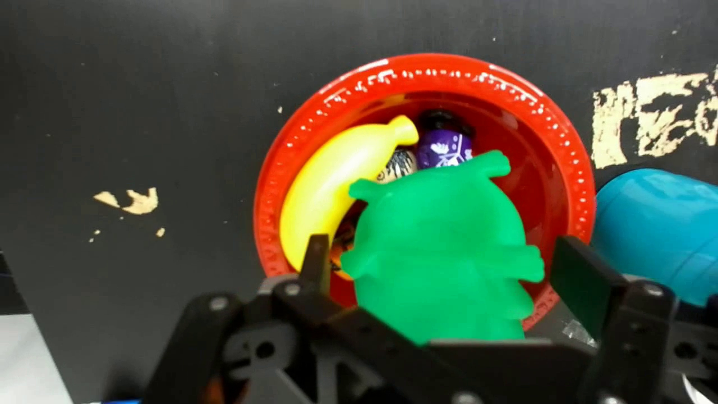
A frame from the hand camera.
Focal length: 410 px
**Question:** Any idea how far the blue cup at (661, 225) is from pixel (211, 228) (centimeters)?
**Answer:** 25.8 cm.

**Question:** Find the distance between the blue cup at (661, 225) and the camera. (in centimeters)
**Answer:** 20.5 cm.

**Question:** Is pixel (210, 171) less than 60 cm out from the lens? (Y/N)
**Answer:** Y.

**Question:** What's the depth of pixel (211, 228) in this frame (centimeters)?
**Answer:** 27.4 cm.

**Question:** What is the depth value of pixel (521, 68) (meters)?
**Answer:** 0.237 m.

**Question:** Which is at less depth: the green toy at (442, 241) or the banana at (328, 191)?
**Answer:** The green toy.

